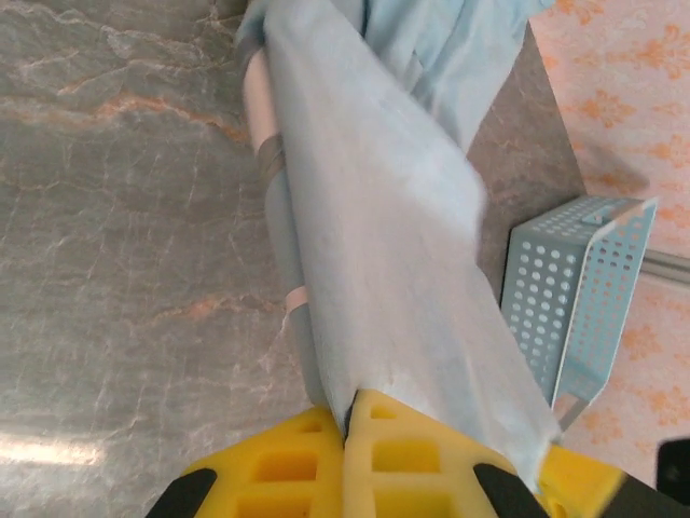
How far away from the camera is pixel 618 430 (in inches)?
24.58

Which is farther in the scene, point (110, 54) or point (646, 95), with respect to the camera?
point (646, 95)

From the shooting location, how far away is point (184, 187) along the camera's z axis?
0.713 ft

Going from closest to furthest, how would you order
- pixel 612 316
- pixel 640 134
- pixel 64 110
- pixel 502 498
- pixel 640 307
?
pixel 502 498 → pixel 64 110 → pixel 640 134 → pixel 612 316 → pixel 640 307

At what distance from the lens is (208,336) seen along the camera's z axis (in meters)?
0.252

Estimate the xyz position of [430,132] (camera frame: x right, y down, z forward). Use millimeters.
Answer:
(57, -81, 267)

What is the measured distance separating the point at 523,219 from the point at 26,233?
17.87 inches

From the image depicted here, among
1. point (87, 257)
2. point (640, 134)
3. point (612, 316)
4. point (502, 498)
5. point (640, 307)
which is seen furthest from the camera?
point (640, 307)

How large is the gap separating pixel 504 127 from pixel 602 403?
19.51 inches

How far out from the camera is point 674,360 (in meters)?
0.621

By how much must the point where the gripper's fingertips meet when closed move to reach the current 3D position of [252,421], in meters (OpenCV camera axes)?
(-0.062, 0.078, 0.202)

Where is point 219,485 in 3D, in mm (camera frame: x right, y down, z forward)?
(-17, 32, 60)

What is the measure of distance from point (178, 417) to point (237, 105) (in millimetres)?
185

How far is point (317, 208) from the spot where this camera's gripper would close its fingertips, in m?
0.052

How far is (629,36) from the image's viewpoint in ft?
1.184

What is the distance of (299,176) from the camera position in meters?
0.118

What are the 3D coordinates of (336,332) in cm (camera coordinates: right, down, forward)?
(-0.1, 1.7, 9.7)

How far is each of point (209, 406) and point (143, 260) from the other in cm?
10.8

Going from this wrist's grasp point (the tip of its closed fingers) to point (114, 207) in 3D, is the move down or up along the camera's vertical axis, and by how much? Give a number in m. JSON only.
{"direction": "up", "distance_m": 0.059}

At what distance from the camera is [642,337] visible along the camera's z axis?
2.150ft

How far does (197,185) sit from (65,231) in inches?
2.55

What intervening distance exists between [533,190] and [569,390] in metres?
0.321

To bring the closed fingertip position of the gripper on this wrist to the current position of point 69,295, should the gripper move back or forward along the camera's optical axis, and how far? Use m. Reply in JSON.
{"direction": "forward", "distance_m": 0.103}

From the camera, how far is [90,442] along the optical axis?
224mm

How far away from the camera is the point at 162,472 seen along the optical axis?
0.849 feet

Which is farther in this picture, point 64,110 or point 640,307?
point 640,307

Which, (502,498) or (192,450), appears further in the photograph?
(192,450)
